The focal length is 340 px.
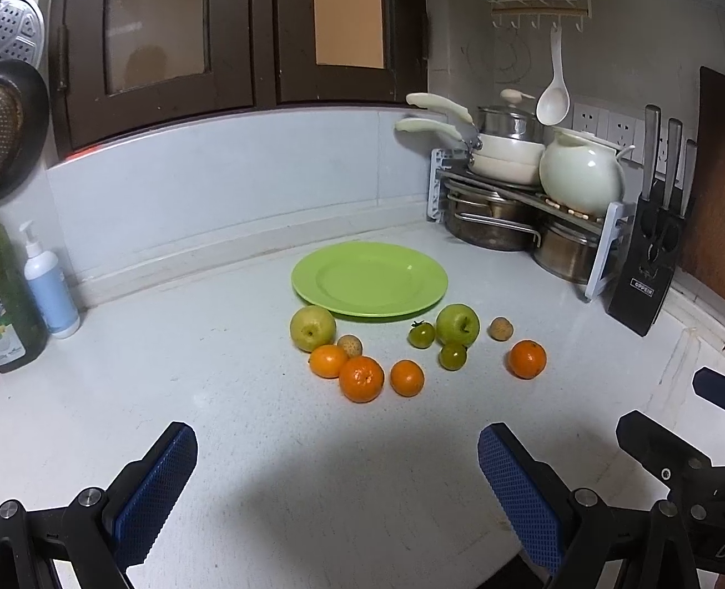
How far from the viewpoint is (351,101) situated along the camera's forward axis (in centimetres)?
62.2

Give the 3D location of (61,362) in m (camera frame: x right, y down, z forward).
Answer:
(-0.408, 0.080, 0.323)

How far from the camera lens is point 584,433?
0.865ft

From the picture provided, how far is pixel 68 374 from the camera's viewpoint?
0.305 metres

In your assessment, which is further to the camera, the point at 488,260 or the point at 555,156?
the point at 488,260

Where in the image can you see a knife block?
(647, 279)

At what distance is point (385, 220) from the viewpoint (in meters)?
0.698

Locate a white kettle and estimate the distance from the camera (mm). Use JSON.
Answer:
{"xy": [582, 175], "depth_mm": 421}

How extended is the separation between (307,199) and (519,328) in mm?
421

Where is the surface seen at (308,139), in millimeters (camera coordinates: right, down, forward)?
(-89, -274, 552)

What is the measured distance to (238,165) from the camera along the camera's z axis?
508mm

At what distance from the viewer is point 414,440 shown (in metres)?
0.268

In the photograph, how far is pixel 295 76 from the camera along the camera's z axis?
540 millimetres

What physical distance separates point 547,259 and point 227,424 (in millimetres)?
573

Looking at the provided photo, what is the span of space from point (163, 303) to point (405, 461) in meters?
0.409

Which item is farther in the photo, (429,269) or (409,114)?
(409,114)

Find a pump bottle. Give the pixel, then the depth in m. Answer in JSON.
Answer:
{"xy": [48, 285], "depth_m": 0.324}

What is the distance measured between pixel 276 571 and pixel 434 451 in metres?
0.157

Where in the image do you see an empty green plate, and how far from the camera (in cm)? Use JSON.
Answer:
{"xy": [369, 280], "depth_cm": 49.9}

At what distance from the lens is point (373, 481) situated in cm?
23.3

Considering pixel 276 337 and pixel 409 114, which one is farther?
pixel 409 114
